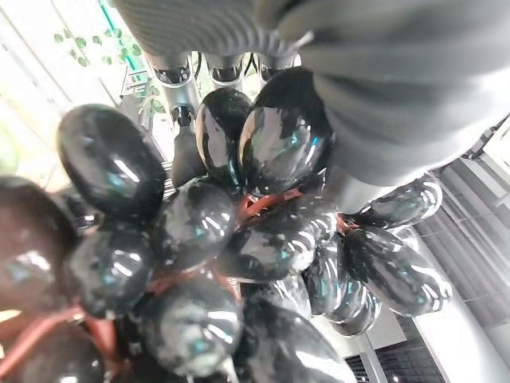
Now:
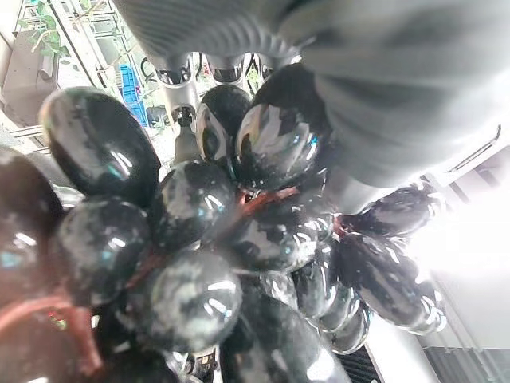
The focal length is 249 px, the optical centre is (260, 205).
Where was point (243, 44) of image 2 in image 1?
on the gripper
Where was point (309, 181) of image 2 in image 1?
moved
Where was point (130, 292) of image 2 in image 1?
on the gripper
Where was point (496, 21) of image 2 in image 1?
on the gripper
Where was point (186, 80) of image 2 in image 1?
on the gripper
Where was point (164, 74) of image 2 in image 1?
on the gripper
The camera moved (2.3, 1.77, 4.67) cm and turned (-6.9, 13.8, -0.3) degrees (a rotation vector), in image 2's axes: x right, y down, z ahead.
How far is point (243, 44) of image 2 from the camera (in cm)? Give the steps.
In image 1: it moves with the camera, so can't triangulate
Estimated depth ≈ 6.3 cm
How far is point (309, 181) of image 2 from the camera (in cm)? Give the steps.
In image 1: it moved, so can't triangulate
Estimated depth ≈ 7.2 cm
